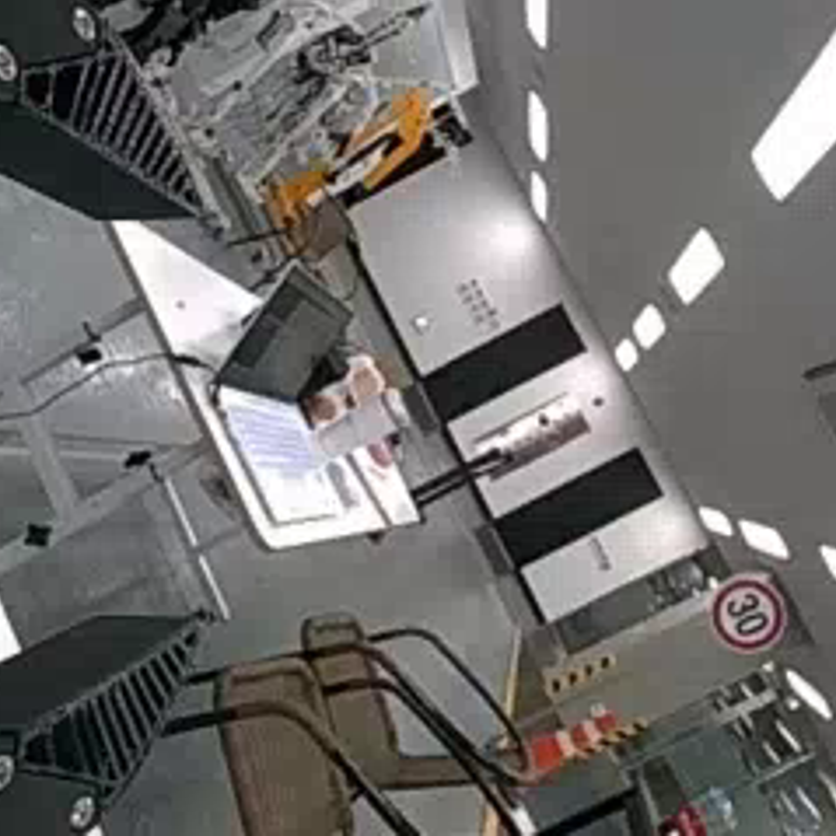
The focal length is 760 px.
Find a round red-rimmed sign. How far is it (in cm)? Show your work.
Position in the image: (746, 603)
Opposite edges: (748, 575), (748, 652)
Apparent span = 652 − 575 = 77 px
Real span ≈ 47.2 cm
Distance from the camera = focal length × real span / apparent span = 760 × 47.2 / 77 = 465.9 cm
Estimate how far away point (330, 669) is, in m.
1.729
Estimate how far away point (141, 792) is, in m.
1.632
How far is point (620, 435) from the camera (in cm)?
906.2
